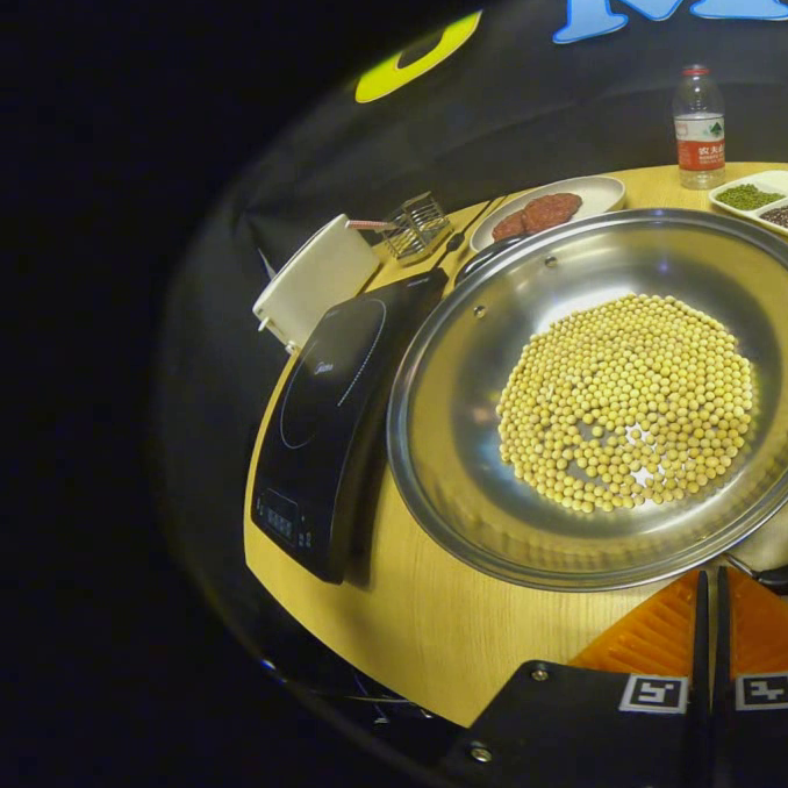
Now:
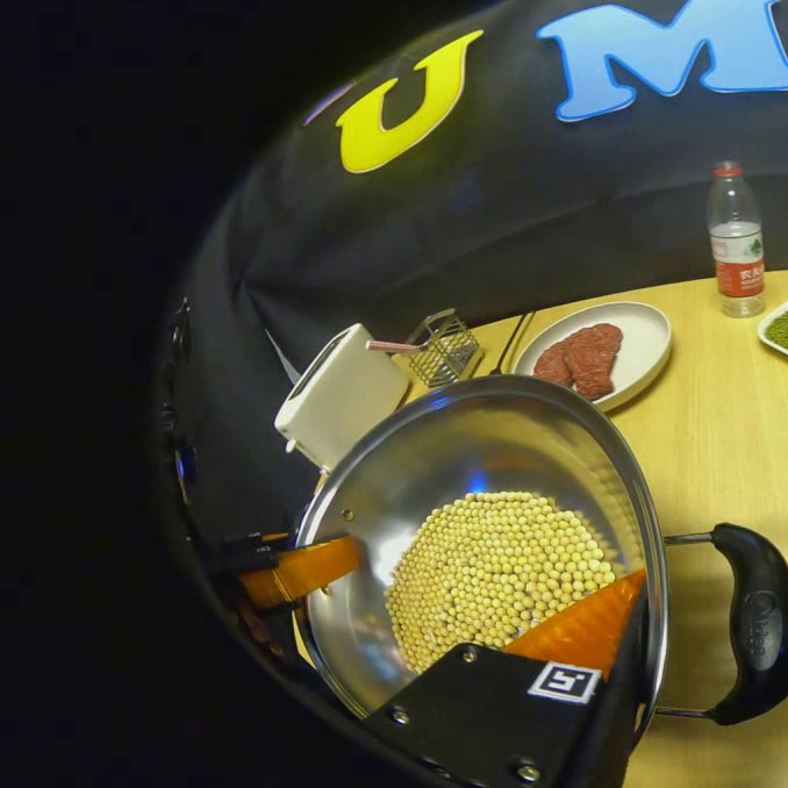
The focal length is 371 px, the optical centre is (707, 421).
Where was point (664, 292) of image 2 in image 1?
[627, 173]
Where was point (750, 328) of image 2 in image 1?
[703, 195]
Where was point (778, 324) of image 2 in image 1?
[730, 192]
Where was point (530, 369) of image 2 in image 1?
[489, 230]
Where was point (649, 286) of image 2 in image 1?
[614, 171]
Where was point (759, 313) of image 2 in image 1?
[716, 186]
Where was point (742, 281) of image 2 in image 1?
[700, 157]
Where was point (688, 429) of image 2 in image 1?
hidden
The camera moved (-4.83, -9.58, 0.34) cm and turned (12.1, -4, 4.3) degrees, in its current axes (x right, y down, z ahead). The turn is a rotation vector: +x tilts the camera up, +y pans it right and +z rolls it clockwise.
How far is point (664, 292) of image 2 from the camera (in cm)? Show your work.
Same point in image 1: (627, 173)
Lens distortion: too large to triangulate
Depth ~ 55.9 cm
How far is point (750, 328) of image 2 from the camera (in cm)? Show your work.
Same point in image 1: (703, 195)
Lens distortion: too large to triangulate
Depth ~ 45.5 cm
